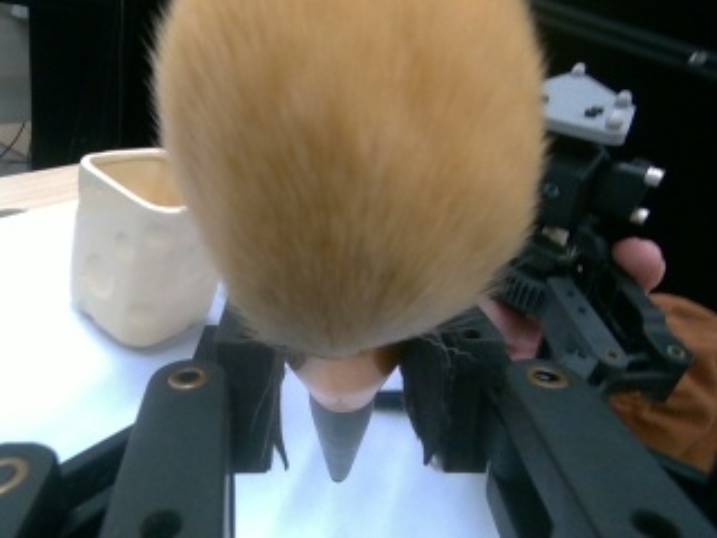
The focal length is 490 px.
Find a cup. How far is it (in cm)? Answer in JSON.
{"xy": [144, 270], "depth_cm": 28.8}
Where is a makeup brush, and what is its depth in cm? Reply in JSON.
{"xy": [350, 117], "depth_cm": 5.1}
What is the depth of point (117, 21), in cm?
112.5
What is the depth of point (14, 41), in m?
1.388
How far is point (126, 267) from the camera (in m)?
0.289
